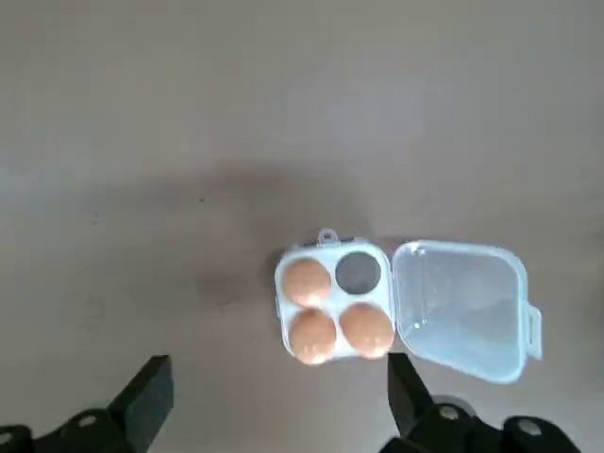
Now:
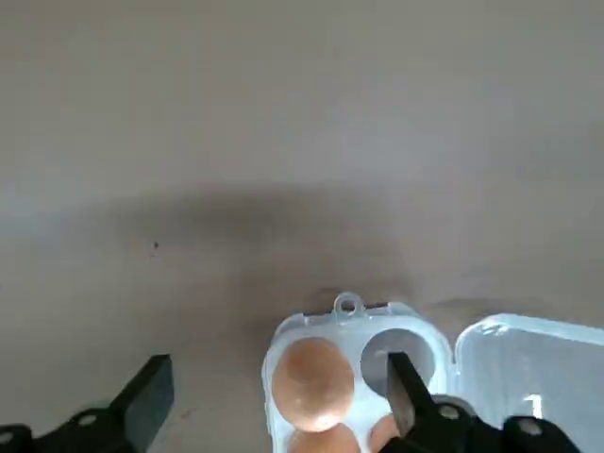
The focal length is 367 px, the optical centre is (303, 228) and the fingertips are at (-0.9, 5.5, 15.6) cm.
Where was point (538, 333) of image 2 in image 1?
[447, 251]
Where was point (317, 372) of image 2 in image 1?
[308, 275]
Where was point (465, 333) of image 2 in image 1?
[398, 251]
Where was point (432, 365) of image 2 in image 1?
[379, 274]
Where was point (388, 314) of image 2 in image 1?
[353, 242]
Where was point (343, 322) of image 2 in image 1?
[325, 246]
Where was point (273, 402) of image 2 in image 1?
[281, 297]
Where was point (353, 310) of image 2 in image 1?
[330, 238]
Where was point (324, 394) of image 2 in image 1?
[312, 287]
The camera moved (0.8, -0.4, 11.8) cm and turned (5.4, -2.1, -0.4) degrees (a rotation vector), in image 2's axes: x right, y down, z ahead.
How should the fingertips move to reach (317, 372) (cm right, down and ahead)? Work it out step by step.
Same point in image 1: (308, 275)
Lens distortion: small
With the camera's turn undone = (308, 275) rotated by (-5.4, 2.1, 0.4) degrees = (321, 311)
Shift in y = 311 - 372 = -61 px
Pixels from centre = 311 - 228 = 83 px
Depth = (focal length × move down - pixels from centre × move ahead) / shift = (367 × (-0.4) - 83 × 11.8) / (-61) = (-146.8 - 979.4) / (-61) = -1126.2 / (-61) = 18.5 cm
Right of the camera = (x - centre x) × depth / focal length = (317 - 303) × 18.5 / 367 = 0.7 cm
Down from the camera = (y - centre y) × depth / focal length = (372 - 228) × 18.5 / 367 = 7.3 cm
From the fingertips = (right, down, depth) - fingertips = (0.7, 7.3, 18.5) - (-0.9, 5.5, 15.6) = (1.6, 1.8, 2.9) cm
Is that point where the fingertips would close? no
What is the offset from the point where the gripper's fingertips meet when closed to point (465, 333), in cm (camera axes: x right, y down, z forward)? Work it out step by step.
Same point in image 1: (398, 251)
Lens distortion: small
With the camera's turn undone = (398, 251) rotated by (-5.4, 2.1, 0.4) degrees = (413, 287)
Shift in x = 413 - 465 = -52 px
Pixels from centre = 413 - 303 = 110 px
Depth = (focal length × move right - pixels from centre × move ahead) / shift = (367 × 0.8 - 110 × 11.8) / (-52) = (293.6 - 1298) / (-52) = -1004.4 / (-52) = 19.3 cm
Right of the camera = (x - centre x) × depth / focal length = (465 - 303) × 19.3 / 367 = 8.5 cm
Down from the camera = (y - centre y) × depth / focal length = (333 - 228) × 19.3 / 367 = 5.5 cm
From the fingertips = (right, down, depth) - fingertips = (8.5, 5.5, 19.3) - (-0.9, 5.5, 15.6) = (9.4, 0.0, 3.7) cm
Is that point where the fingertips would close? no
